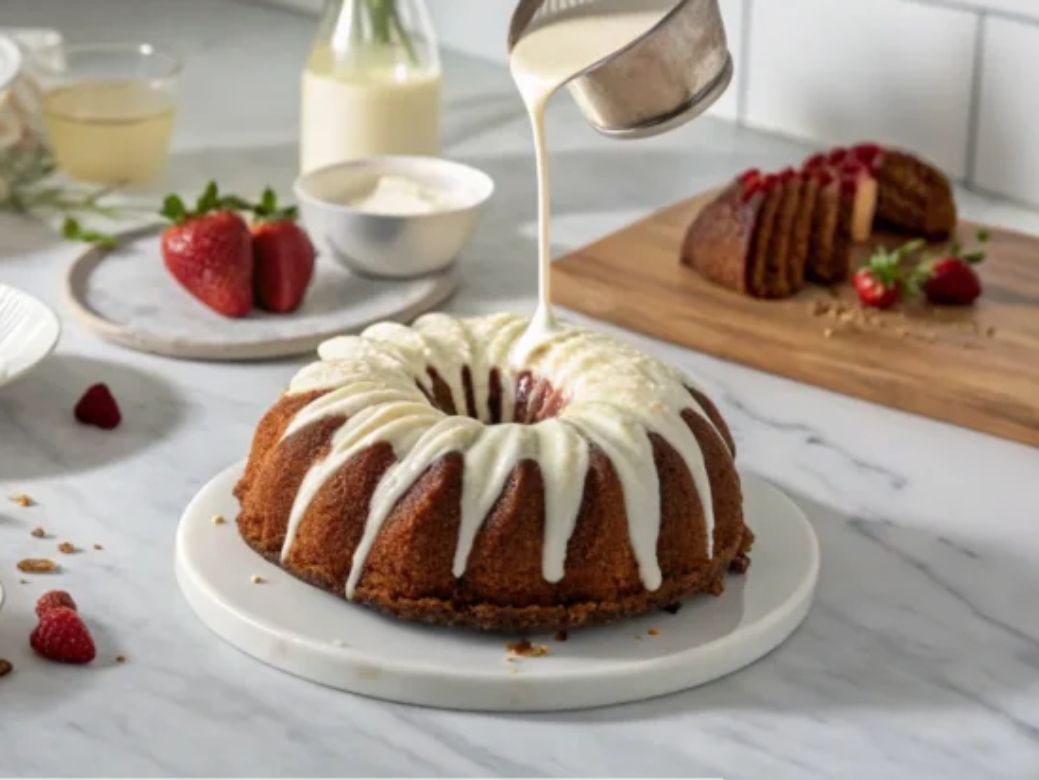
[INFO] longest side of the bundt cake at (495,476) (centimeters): 22
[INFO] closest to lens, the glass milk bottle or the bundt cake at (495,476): bundt cake
